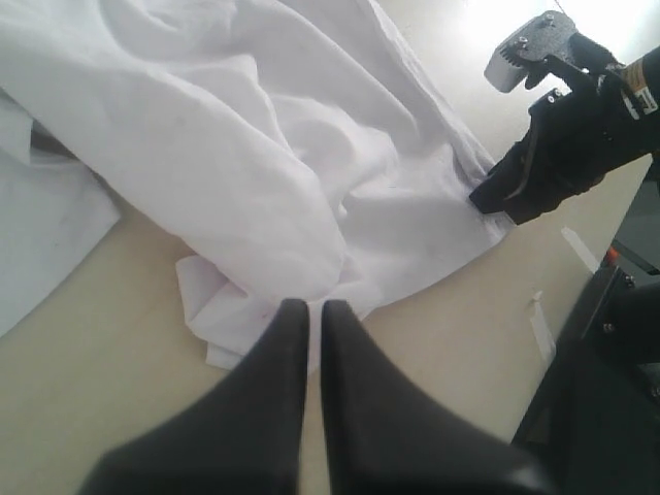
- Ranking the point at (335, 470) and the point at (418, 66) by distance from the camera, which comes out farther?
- The point at (418, 66)
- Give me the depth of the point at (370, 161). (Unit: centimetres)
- Approx. 40.0 cm
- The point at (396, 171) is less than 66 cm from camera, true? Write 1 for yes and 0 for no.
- 1
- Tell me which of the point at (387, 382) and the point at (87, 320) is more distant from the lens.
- The point at (87, 320)
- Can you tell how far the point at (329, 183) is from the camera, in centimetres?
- Approx. 35.9 cm
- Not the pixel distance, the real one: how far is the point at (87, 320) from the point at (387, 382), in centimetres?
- Approx. 23.1 cm
